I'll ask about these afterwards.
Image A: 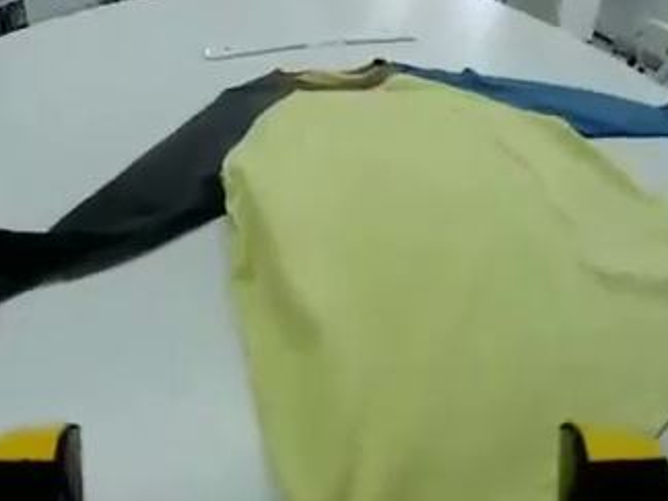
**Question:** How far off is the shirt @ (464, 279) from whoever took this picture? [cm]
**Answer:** 23.5 centimeters

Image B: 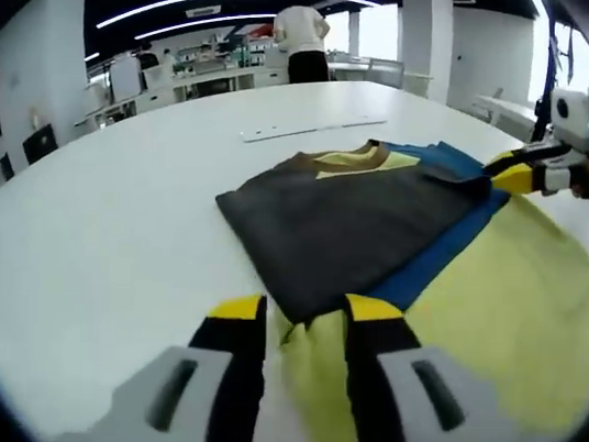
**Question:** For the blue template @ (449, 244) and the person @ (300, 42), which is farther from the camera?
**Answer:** The person

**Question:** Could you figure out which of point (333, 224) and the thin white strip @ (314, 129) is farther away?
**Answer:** The thin white strip @ (314, 129)

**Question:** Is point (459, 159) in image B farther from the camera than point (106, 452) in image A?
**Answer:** Yes

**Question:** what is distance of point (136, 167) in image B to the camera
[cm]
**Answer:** 31.5 centimeters

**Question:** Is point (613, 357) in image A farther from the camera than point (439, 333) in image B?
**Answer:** Yes

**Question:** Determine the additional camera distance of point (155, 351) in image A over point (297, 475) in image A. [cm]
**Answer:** 3.9 centimeters

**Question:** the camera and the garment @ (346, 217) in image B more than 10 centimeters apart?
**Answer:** Yes

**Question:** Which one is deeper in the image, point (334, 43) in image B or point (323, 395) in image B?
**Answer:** Point (334, 43) in image B

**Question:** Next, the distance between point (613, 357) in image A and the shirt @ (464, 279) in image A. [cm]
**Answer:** 9.9 centimeters

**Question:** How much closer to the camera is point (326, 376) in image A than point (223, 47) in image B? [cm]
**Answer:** 422.8 centimeters

